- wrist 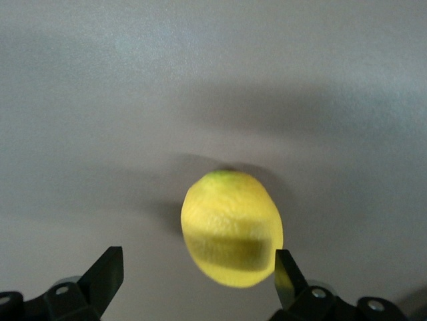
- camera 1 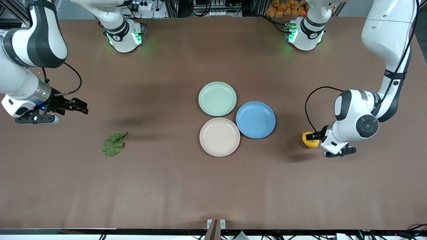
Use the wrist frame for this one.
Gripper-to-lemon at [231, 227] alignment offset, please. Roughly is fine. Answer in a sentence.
The move is 2 centimetres to the right and 3 centimetres up.
